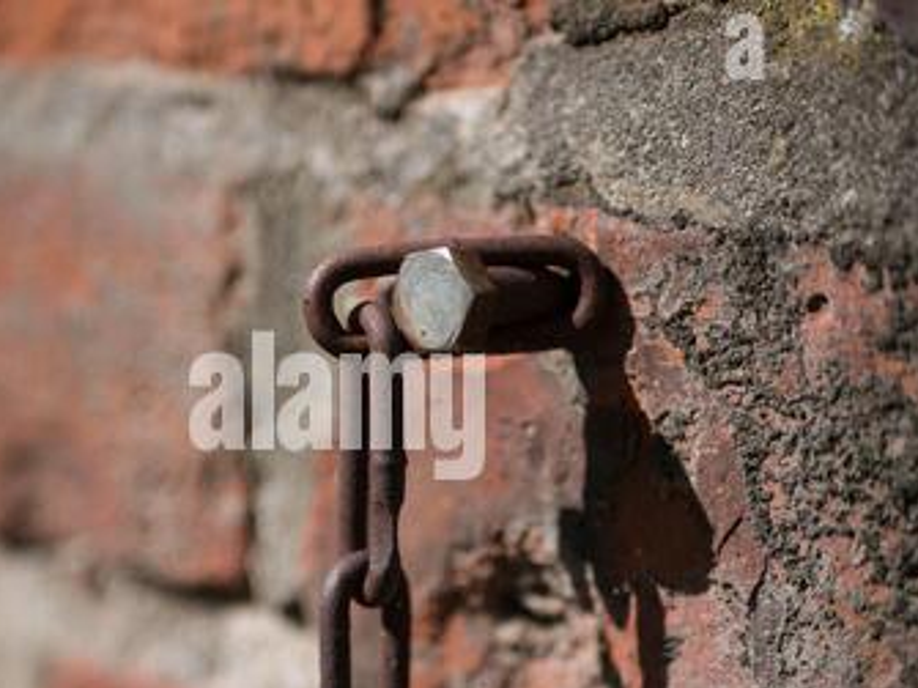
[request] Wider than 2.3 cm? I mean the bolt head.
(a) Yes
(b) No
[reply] b
